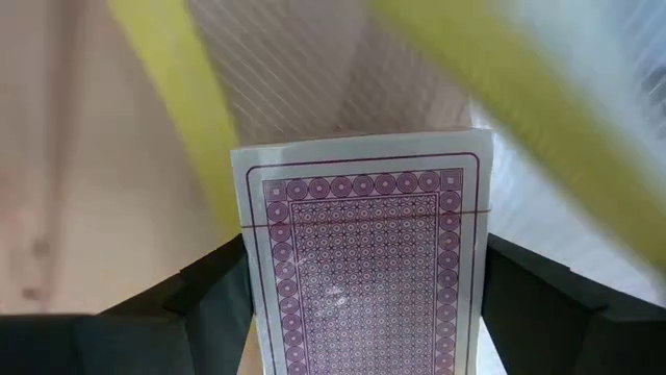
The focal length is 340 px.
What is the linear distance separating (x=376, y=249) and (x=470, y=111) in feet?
0.191

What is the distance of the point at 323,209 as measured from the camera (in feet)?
0.266

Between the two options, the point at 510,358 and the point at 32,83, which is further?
the point at 32,83

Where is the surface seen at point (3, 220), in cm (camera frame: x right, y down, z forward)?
(-11.6, 1.1, 11.8)

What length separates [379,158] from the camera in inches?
3.04

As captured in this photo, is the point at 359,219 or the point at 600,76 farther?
the point at 600,76

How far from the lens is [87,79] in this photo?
10.3 cm

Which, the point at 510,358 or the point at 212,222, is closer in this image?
the point at 510,358

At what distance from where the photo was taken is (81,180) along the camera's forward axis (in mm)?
114

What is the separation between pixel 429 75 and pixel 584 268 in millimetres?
97

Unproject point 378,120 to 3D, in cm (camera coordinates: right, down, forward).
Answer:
(1.5, -2.2, 10.9)

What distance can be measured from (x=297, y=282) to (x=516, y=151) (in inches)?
3.34

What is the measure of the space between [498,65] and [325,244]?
78 millimetres

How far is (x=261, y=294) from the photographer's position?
8.8cm

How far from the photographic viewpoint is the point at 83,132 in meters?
0.109

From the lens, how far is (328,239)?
8.3 cm

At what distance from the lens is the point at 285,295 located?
0.088 m

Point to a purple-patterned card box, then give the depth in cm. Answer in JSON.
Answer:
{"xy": [363, 272], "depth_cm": 8.6}
